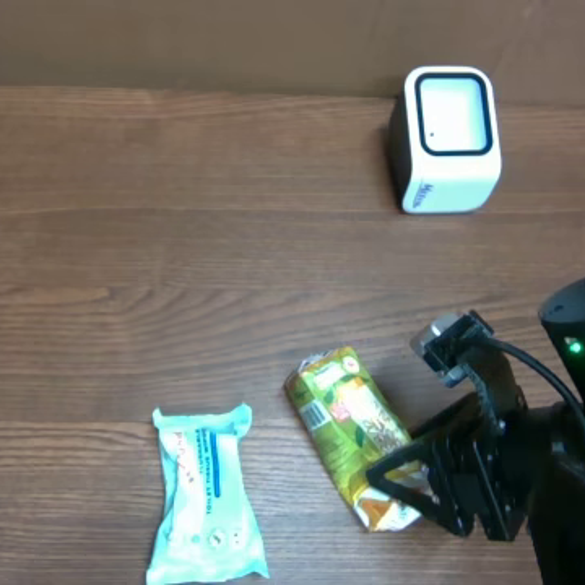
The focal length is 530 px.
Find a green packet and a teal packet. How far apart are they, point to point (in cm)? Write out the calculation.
Green packet: at (356, 429), depth ≈ 39.6 cm
Teal packet: at (207, 551), depth ≈ 36.6 cm
Offset across the image ≈ 13.4 cm
Depth offset = 39.6 - 36.6 = 3.0 cm
Total distance = √(offset across the image² + depth offset²) = √(13.4² + 3.0²) = 13.7 cm
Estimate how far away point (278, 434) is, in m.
0.431
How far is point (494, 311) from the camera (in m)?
0.493
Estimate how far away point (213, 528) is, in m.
0.370
